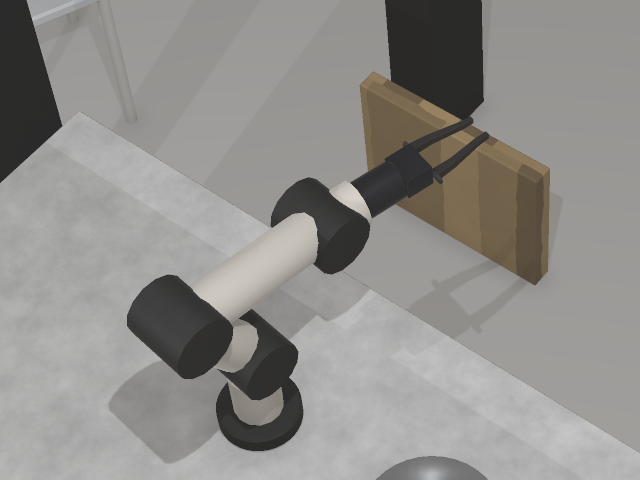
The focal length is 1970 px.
the surface at (337, 255) z distance from camera	3.03 metres
viewer distance to the surface at (225, 387)	3.18 metres
measured depth of the surface at (416, 178)	3.08 metres
the surface at (375, 256) depth	4.44 metres
the surface at (225, 291) camera depth	2.87 metres
the surface at (67, 251) observed depth	3.42 metres
camera depth of the surface at (407, 465)	3.09 metres
distance between the surface at (416, 178) and the surface at (225, 291)	0.39 metres
